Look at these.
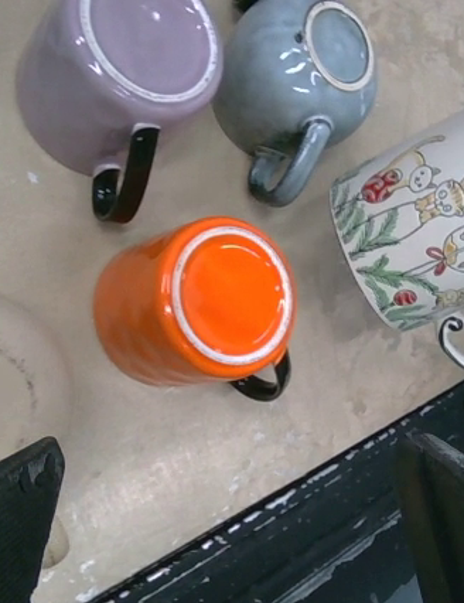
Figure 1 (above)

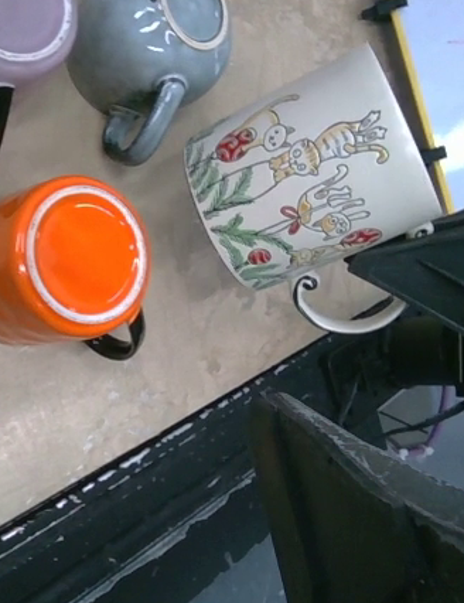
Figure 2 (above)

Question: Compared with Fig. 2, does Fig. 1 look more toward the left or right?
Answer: Left

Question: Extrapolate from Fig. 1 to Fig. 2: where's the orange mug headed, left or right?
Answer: Left

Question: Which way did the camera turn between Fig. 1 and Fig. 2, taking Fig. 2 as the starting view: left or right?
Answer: Left

